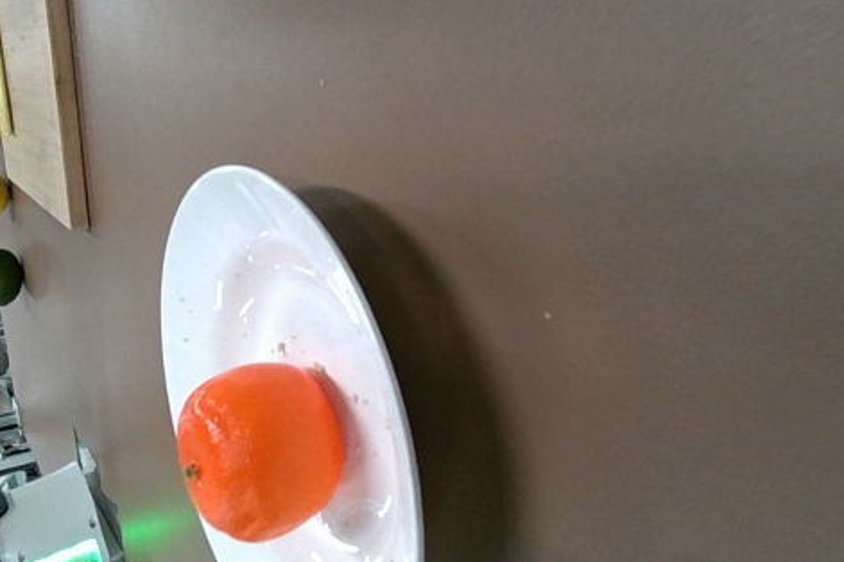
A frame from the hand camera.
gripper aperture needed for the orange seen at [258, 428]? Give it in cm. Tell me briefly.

Looks like 6.7cm.

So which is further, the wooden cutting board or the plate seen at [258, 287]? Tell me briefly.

Farther: the wooden cutting board

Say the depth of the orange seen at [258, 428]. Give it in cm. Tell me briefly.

Roughly 26.2cm.

